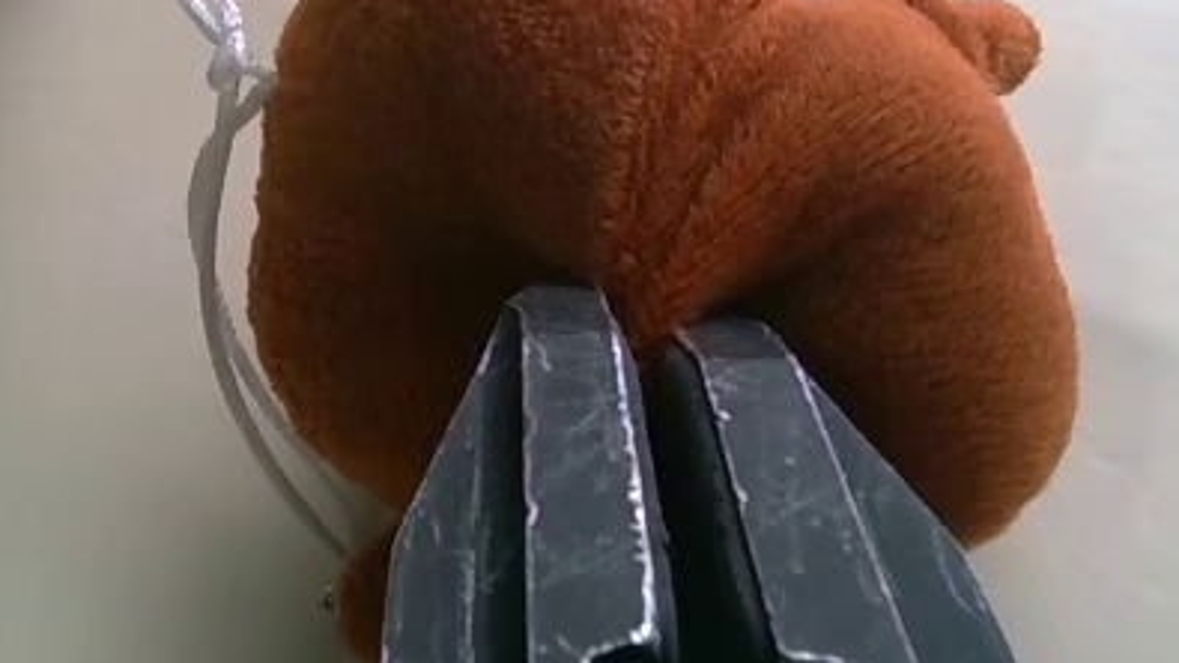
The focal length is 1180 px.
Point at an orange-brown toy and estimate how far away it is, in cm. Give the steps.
Location: (535, 85)
Endpoints: (264, 137), (1030, 177)
Span in pixels = √((1030 − 264)² + (177 − 137)²) = 767 px
Actual span ≈ 6.5 cm
Distance = focal length × actual span ÷ span in pixels = 1180 × 6.5 ÷ 767 = 10.0 cm
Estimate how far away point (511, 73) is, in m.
0.09
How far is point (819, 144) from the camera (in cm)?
9.0
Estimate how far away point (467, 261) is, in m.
0.10
